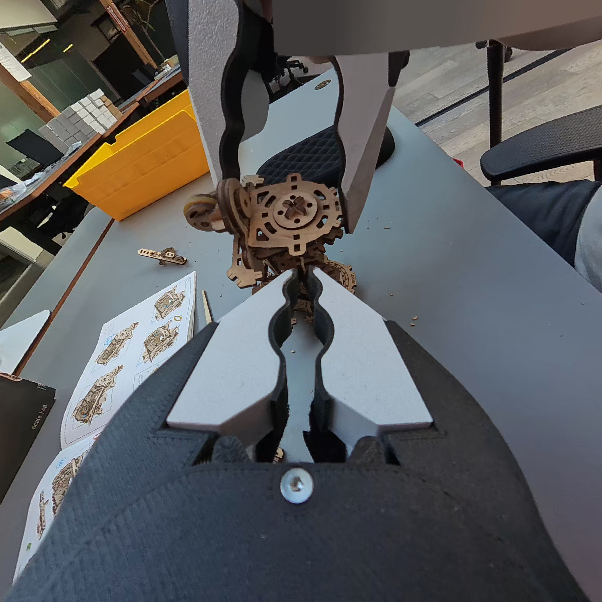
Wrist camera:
I'm checking: the yellow bin at (145, 165) further than 30 cm from the camera? Answer yes or no.

Yes

What depth does the camera see the spot at (357, 200) at? (in cm)

About 13.5 cm

What's the spatial distance between the spot at (393, 291) and the spot at (275, 299)? (in cm)

About 12.0 cm

